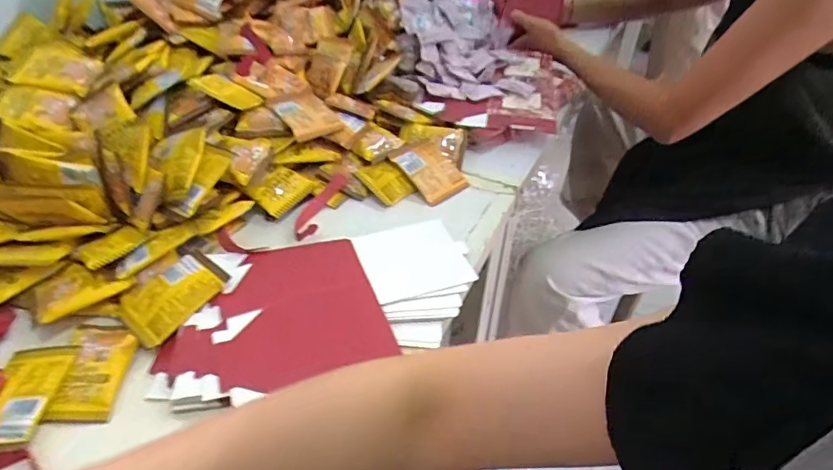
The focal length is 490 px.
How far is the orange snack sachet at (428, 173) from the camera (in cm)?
63.0
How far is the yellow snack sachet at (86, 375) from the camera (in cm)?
43.1
